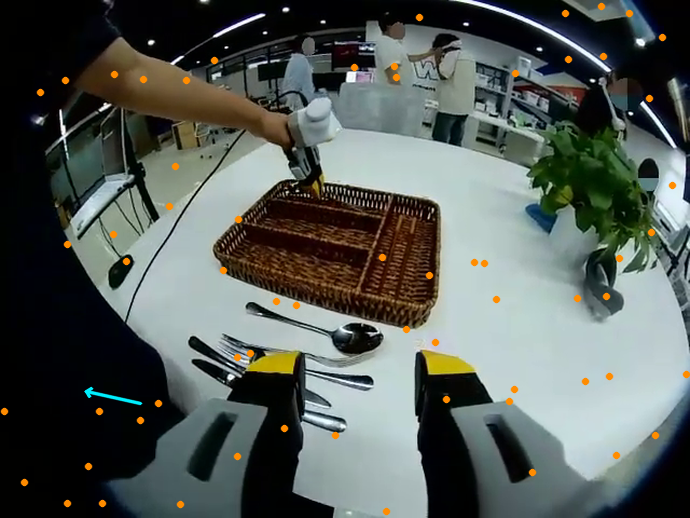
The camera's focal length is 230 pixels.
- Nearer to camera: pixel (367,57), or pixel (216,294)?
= pixel (216,294)
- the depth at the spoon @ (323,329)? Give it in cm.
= 28.8
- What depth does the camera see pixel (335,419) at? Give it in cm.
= 20.3
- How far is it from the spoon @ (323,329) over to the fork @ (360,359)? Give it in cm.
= 6.4
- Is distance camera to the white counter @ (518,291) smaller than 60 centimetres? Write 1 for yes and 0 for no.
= 1
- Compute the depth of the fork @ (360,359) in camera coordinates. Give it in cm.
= 25.9
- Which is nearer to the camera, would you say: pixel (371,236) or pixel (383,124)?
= pixel (371,236)
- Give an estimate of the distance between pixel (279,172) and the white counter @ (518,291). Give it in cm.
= 68.4
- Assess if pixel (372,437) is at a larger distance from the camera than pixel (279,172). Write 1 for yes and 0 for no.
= 0
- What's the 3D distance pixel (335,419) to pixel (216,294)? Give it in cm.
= 26.6
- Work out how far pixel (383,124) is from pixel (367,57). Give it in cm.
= 204.4
